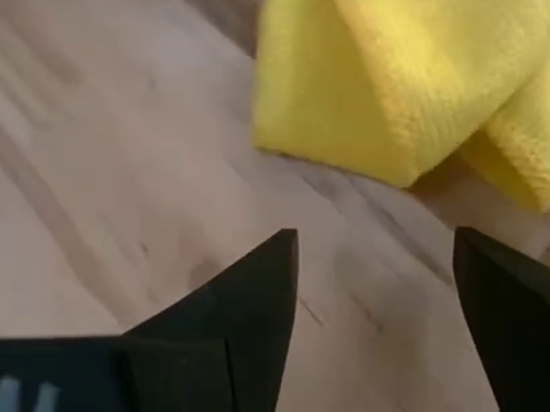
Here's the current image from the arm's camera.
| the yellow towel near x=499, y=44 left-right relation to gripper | right |
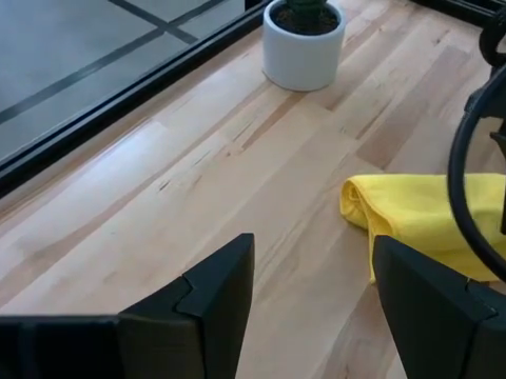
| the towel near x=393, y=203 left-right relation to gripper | right |
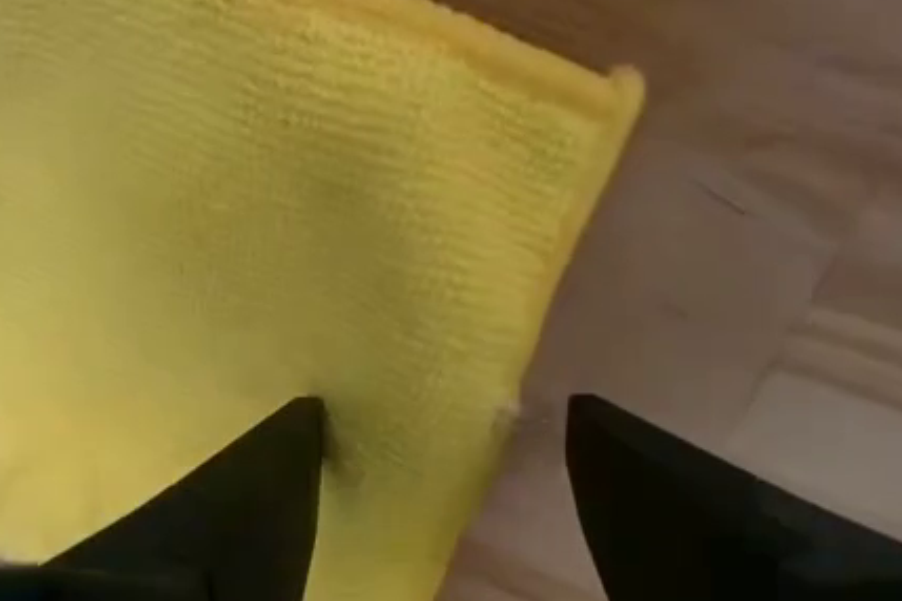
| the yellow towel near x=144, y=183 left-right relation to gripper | left |
